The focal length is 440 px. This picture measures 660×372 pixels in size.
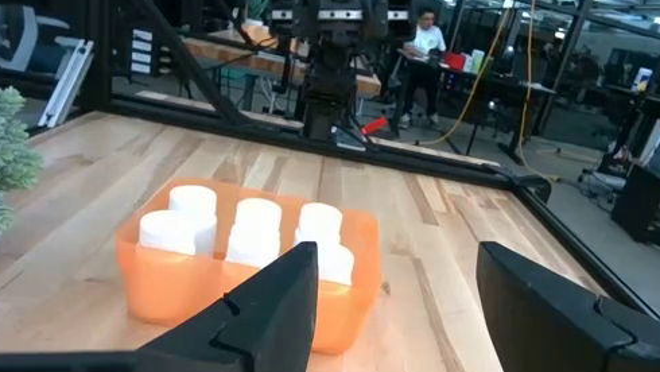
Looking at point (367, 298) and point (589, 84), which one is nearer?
point (367, 298)

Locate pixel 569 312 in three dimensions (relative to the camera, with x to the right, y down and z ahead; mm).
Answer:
(39, 20, 68)

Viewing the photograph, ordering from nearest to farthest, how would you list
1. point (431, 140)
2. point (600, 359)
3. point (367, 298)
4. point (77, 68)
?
point (600, 359) < point (367, 298) < point (77, 68) < point (431, 140)

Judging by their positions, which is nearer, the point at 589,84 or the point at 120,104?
the point at 120,104

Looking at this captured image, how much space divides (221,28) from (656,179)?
2.736 meters

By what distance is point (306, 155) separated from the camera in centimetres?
74.6

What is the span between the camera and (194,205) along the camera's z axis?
14.03 inches

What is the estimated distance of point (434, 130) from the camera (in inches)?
145.67

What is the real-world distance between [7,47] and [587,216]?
3314 mm

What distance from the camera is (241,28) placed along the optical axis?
1.859 metres

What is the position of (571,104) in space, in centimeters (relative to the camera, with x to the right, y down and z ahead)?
(227.8, -76.9, 395.3)

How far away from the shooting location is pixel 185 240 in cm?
31.6

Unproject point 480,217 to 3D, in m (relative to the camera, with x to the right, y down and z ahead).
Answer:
(0.225, 0.047, 0.639)

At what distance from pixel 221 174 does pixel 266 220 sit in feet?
0.984

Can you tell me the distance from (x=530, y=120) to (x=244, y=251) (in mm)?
4096

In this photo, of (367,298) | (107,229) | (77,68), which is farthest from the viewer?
(77,68)

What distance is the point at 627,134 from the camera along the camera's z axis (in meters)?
3.272

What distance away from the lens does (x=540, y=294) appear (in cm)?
7.5

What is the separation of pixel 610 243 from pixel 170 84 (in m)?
2.815

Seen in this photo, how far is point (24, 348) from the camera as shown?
0.286 m

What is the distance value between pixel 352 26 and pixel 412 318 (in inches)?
13.94

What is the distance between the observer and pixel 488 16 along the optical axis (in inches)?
145.11
